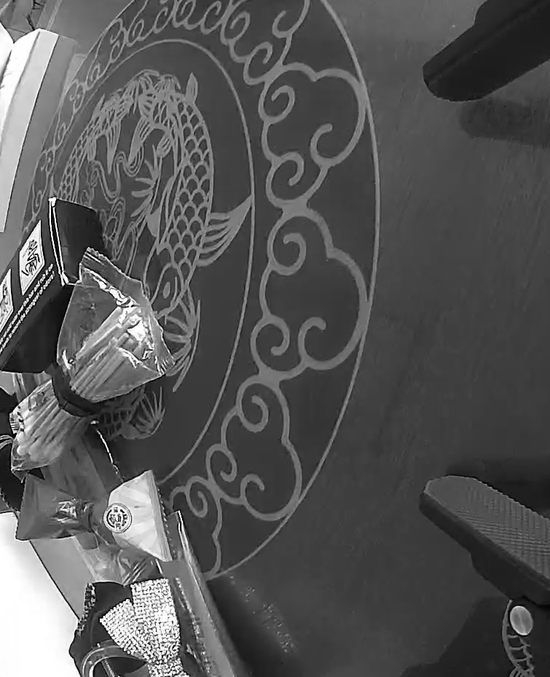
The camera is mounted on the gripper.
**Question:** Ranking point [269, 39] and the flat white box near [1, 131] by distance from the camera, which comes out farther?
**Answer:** The flat white box near [1, 131].

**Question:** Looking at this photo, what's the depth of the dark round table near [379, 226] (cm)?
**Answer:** 12.6 cm.

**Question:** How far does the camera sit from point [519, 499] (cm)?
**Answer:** 10.2 cm.

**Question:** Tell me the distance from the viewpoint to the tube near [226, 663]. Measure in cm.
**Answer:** 16.2 cm.

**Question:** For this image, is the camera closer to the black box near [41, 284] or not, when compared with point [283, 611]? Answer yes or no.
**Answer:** No.

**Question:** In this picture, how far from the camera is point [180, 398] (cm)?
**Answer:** 18.8 cm.

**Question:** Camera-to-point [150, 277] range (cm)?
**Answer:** 20.1 cm.

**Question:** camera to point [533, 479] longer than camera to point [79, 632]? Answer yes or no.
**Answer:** No.

